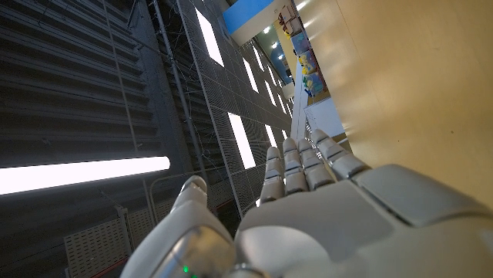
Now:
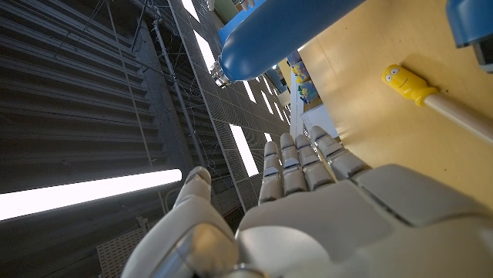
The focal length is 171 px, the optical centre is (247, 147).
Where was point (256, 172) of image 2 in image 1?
[253, 165]
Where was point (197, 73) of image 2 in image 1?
[196, 56]
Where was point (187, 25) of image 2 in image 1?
[188, 2]
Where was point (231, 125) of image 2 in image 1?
[230, 114]
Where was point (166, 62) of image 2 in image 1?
[164, 41]
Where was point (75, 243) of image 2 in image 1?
[51, 228]
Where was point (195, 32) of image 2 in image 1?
[197, 10]
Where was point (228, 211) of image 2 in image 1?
[221, 203]
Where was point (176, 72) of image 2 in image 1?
[175, 54]
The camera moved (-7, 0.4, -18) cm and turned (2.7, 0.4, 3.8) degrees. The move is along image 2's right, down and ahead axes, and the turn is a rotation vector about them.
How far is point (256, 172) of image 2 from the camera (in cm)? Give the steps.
In image 1: (253, 165)
Lens distortion: small
Corrected for the turn = (253, 165) rotated by (-2.7, -0.4, -3.8) degrees = (253, 173)
Parallax in x = 253 − 256 = -3 px, too small to triangulate
Depth by eye ≈ 420.3 cm
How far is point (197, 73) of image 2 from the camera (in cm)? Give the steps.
In image 1: (196, 56)
Lens distortion: small, but non-square pixels can throw off triangulation
Depth by eye ≈ 360.8 cm
